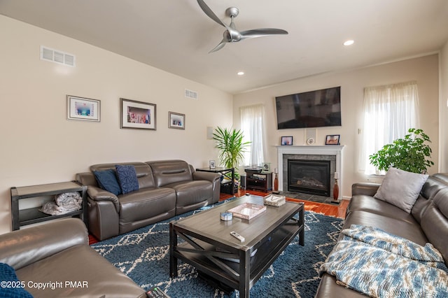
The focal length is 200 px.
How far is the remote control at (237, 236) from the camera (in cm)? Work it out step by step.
Opposite edges: (231, 231), (244, 241)
Actual size parallel to the image plane ≈ 12.9 cm
Size in the image = sqrt((244 - 231)^2 + (241 - 231)^2) = 16 px
Depth = focal length * actual size / size in the image = 200 * 12.9 / 16 = 161.2 cm
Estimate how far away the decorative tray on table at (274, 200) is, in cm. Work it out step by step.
Opposite edges: (263, 199), (285, 202)
Actual size parallel to the image plane ≈ 26.9 cm
Size in the image = sqrt((285 - 263)^2 + (202 - 199)^2) = 22 px
Depth = focal length * actual size / size in the image = 200 * 26.9 / 22 = 244.5 cm
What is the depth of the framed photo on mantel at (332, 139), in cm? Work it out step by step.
Opposite edges: (325, 139), (339, 139)
Actual size parallel to the image plane ≈ 32.4 cm
Size in the image = 339 - 325 = 14 px
Depth = focal length * actual size / size in the image = 200 * 32.4 / 14 = 462.9 cm
